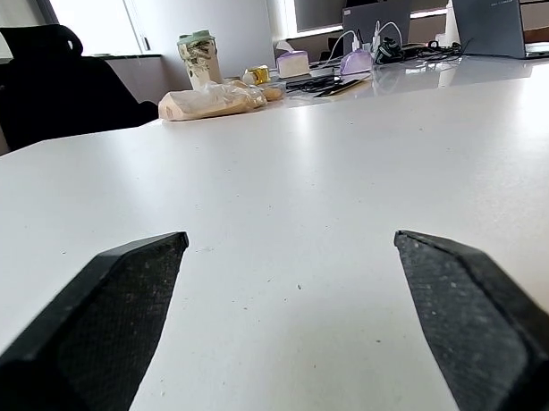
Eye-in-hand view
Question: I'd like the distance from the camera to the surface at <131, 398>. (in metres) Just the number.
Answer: 0.066

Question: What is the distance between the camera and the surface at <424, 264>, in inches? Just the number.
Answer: 3.0

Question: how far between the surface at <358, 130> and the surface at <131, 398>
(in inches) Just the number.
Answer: 13.0

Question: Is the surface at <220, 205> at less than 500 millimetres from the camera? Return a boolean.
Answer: true

